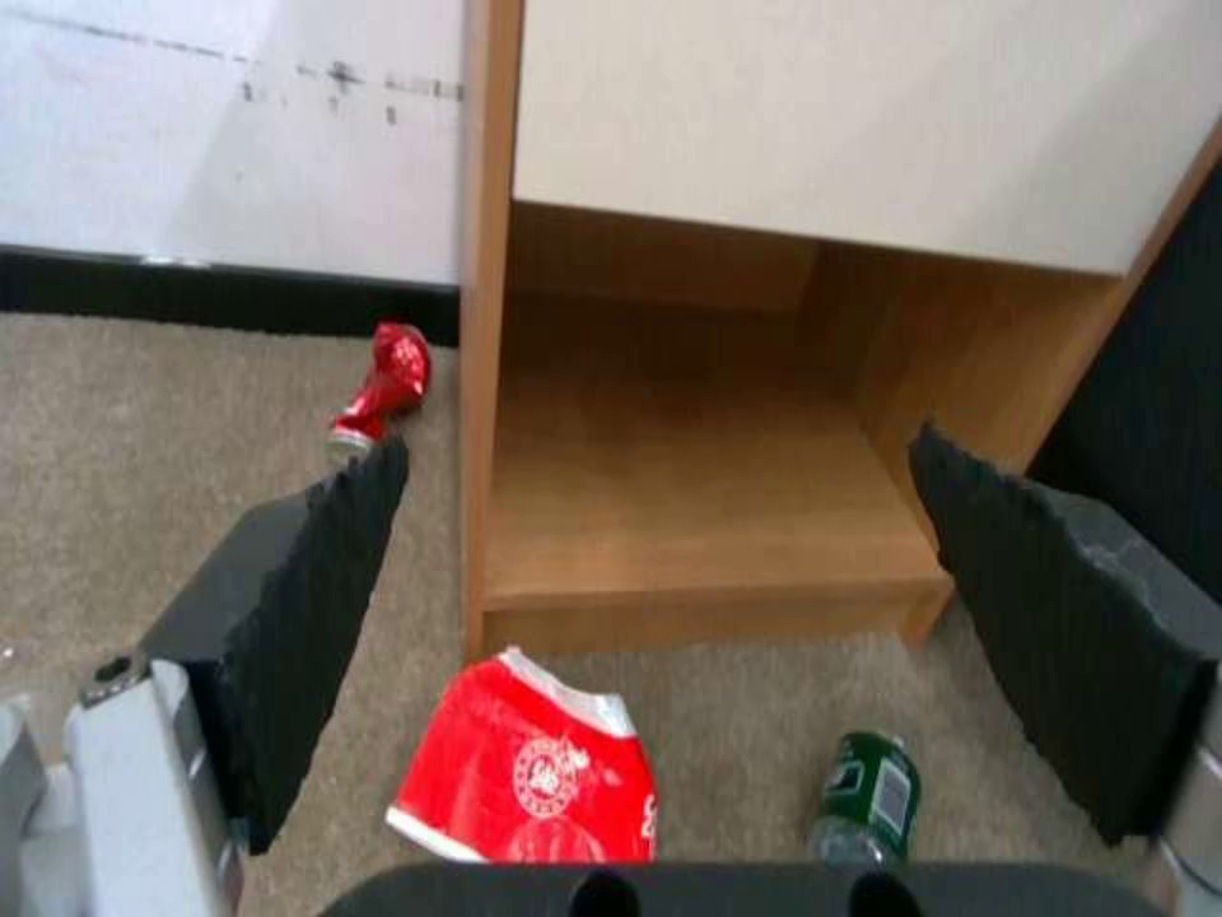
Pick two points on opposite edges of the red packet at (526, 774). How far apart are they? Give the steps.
Actual span ≈ 15.4 cm
Opposite edges: (427, 728), (653, 834)
Span in pixels = sqrt((653 - 427)^2 + (834 - 728)^2) = 250 px
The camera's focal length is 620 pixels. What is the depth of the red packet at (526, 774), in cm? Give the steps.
Depth = focal length * actual span / span in pixels = 620 * 15.4 / 250 = 38.2 cm
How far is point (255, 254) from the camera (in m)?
0.60
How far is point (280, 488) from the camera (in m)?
0.54
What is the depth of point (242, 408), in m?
0.58
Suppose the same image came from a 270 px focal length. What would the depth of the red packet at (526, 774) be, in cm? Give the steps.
Depth = focal length * actual span / span in pixels = 270 * 15.4 / 250 = 16.6 cm
